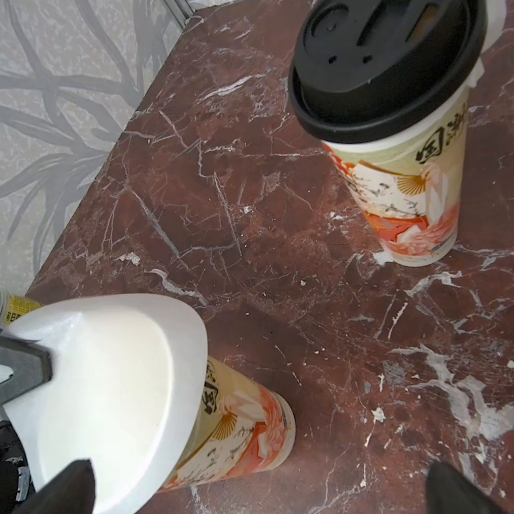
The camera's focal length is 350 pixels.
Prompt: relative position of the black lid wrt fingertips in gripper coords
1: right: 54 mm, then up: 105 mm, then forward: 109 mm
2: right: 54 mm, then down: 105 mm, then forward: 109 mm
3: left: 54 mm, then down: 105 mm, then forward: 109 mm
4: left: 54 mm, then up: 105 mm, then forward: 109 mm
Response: 1

